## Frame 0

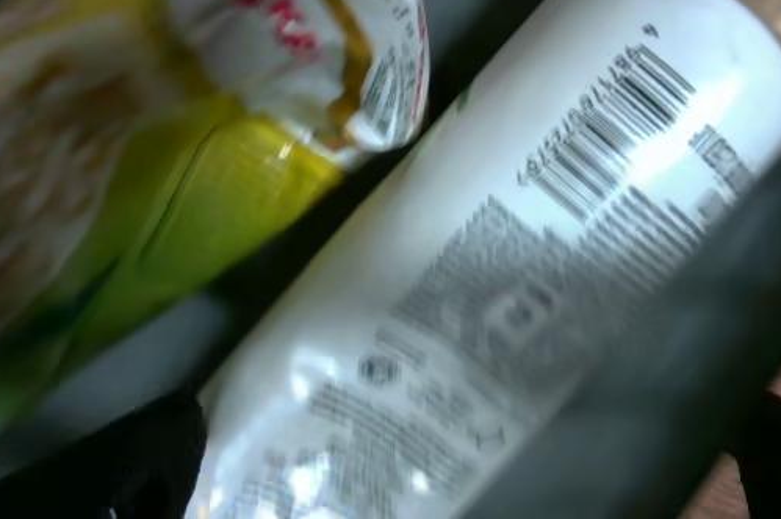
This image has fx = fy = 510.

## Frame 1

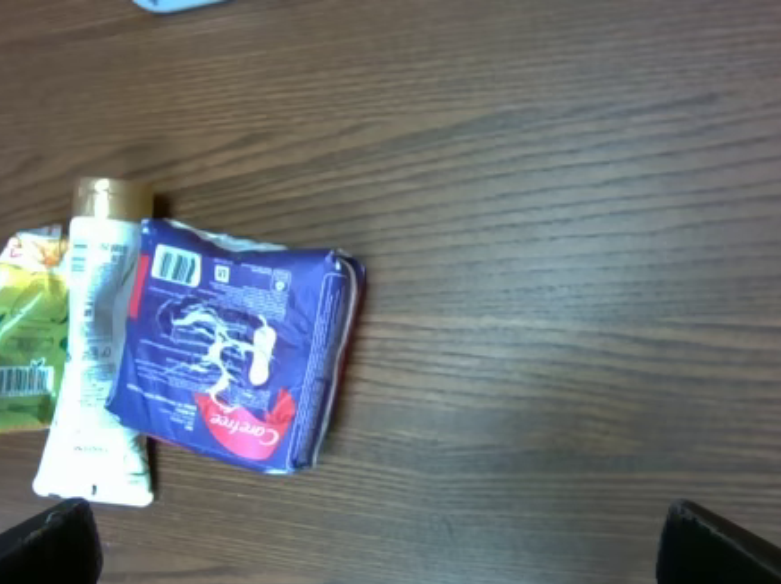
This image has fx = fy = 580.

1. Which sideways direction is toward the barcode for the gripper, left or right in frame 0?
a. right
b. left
a
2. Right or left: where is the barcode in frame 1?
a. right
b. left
b
